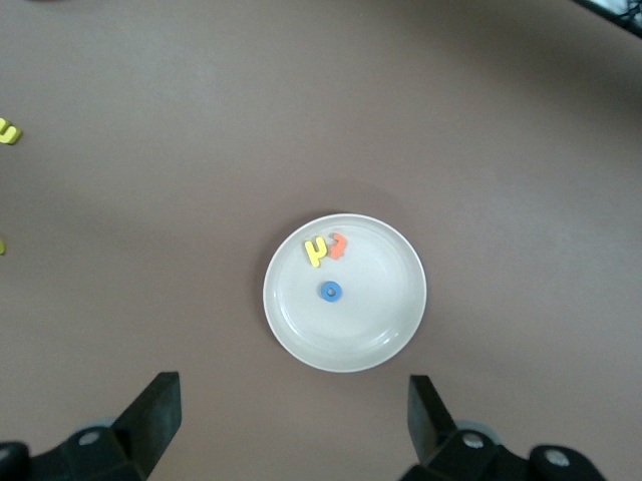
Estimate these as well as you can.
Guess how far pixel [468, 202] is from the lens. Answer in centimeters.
Somewhere near 48.2 centimeters.
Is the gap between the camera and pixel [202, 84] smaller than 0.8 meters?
yep
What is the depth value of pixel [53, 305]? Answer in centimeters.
Around 48.2 centimeters.
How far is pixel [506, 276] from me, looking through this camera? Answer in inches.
Approximately 19.6 inches.
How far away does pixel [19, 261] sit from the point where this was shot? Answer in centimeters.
The camera is 47.2 centimeters from pixel [19, 261].
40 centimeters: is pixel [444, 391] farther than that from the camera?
yep
